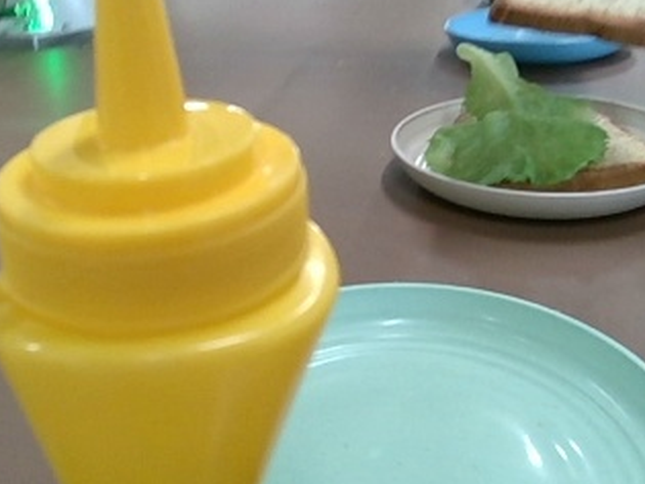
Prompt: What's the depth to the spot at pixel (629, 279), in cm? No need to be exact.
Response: 42 cm

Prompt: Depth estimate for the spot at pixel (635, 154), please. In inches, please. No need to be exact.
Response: 20 in

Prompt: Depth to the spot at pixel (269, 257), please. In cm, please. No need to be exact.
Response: 9 cm

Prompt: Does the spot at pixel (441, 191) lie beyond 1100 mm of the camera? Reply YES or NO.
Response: NO

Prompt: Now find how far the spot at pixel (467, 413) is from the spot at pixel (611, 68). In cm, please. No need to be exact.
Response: 56 cm

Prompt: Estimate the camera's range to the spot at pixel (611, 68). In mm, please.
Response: 777 mm

